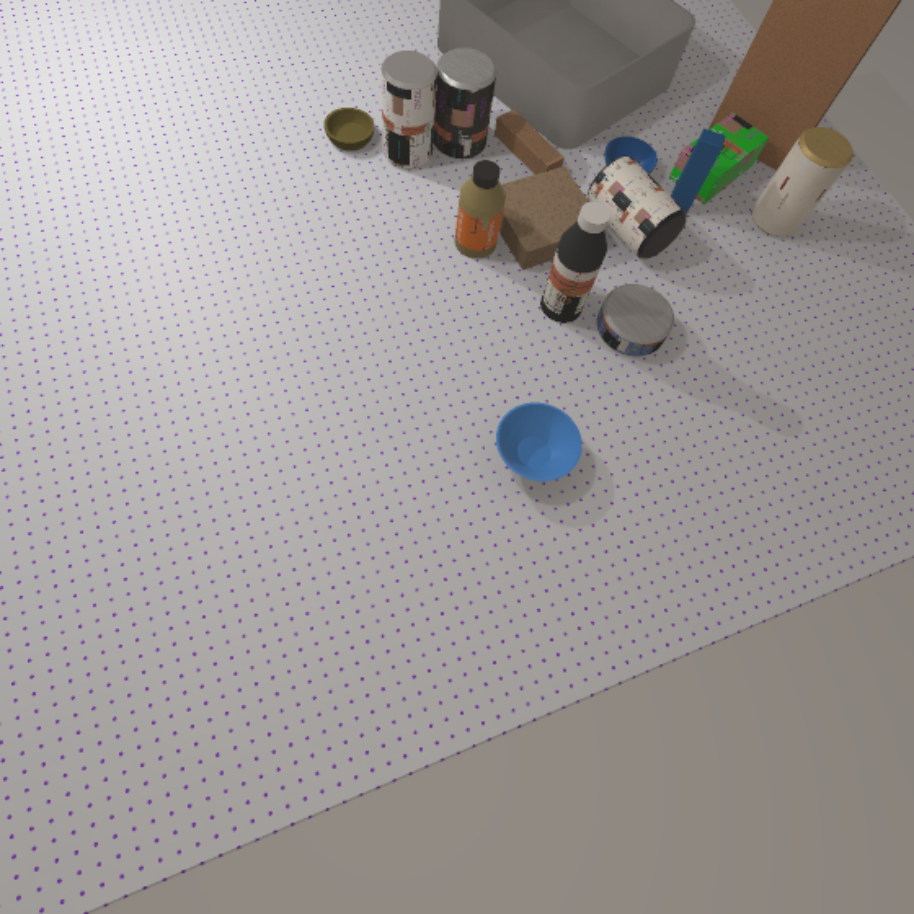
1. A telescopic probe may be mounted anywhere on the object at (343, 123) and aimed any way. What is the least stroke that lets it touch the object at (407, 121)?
0.015m
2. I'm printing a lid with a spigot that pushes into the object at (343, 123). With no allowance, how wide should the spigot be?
0.059m
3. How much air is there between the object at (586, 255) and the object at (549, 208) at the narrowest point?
0.039m
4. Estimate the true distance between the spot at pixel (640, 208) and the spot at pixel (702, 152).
0.105m
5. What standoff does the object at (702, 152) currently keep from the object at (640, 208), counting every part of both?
0.035m
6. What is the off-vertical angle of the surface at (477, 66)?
90 degrees
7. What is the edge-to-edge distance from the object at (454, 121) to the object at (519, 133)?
0.015m
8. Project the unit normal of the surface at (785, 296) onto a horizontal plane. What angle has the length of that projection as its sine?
0 degrees
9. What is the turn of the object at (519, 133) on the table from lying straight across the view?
53 degrees
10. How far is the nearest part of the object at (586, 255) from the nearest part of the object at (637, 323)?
0.019m
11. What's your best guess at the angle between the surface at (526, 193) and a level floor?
0 degrees
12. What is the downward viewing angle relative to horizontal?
65 degrees
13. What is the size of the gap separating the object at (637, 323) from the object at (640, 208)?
0.052m
